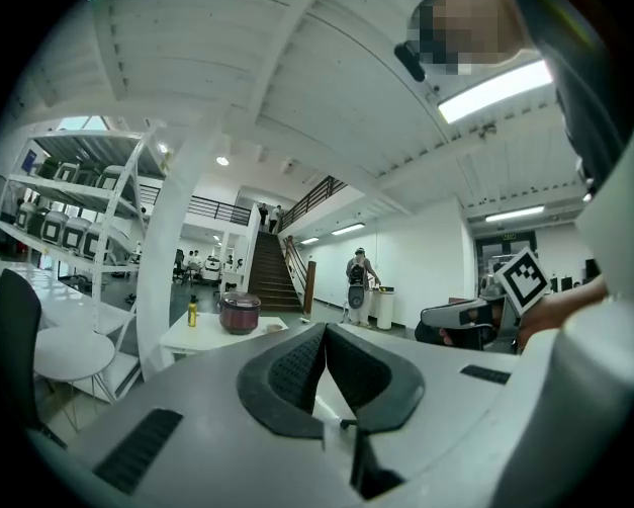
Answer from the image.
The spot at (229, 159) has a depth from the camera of 20.5 ft.
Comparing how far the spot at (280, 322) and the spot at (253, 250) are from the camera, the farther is the spot at (253, 250).
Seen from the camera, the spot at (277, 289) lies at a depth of 13.0 ft.
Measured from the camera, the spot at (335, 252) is 16.8 ft away.
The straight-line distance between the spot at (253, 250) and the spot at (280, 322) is 7.3 ft.
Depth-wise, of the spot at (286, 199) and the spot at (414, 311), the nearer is the spot at (414, 311).
